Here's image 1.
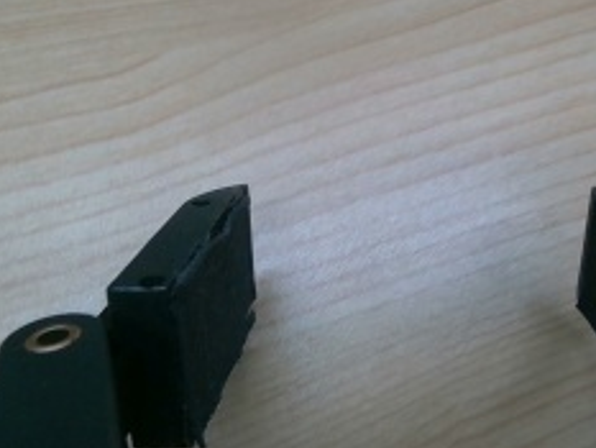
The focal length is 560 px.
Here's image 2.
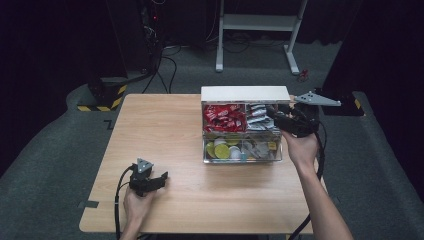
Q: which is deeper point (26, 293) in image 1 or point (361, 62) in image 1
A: point (361, 62) in image 1
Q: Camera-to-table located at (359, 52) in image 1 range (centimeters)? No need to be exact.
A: 14
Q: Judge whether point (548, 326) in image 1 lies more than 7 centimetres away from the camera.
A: Yes.
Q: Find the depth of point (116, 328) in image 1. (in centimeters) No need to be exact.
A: 7
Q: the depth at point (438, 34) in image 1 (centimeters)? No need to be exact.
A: 14
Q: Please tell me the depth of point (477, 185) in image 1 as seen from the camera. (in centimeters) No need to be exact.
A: 12
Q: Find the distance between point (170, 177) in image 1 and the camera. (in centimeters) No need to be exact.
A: 13
